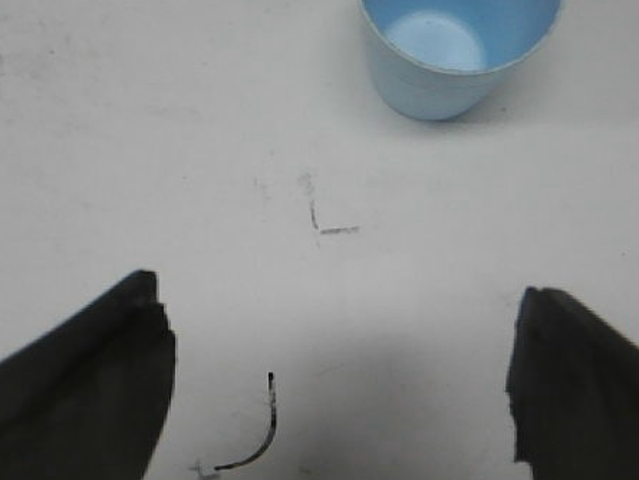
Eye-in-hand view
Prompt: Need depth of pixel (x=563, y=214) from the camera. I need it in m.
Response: 0.310m

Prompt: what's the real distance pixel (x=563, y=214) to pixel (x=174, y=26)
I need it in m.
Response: 0.199m

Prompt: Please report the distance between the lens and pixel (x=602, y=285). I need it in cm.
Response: 30.4cm

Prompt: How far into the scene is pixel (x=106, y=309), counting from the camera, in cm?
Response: 10.3cm

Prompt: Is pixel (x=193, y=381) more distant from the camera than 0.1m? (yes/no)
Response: Yes

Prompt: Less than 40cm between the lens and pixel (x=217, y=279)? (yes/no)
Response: Yes

